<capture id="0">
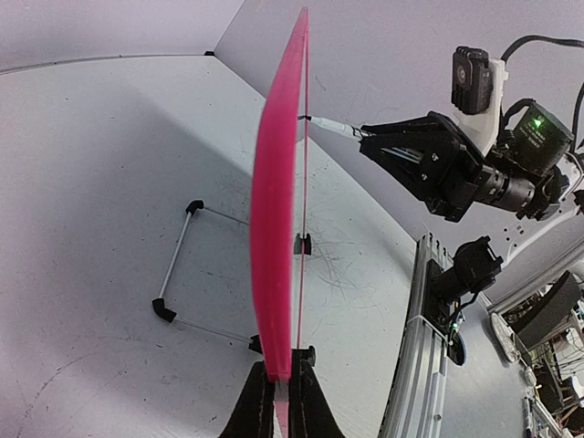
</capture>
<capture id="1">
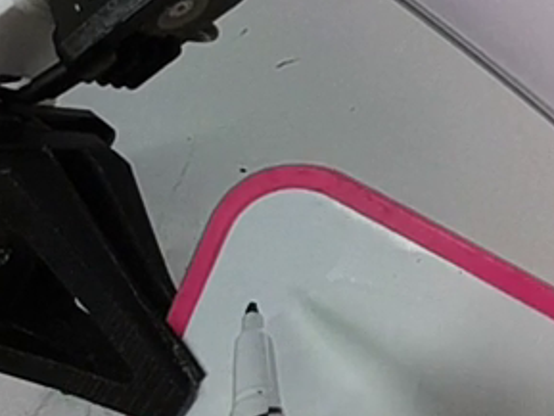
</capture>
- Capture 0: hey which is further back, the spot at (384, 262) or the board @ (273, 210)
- The spot at (384, 262)
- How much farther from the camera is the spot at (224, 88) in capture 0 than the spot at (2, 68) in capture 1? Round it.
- 18 in
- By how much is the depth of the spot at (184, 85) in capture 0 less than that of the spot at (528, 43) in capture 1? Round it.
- 4 in
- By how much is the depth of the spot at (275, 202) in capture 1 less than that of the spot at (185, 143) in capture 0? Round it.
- 11 in
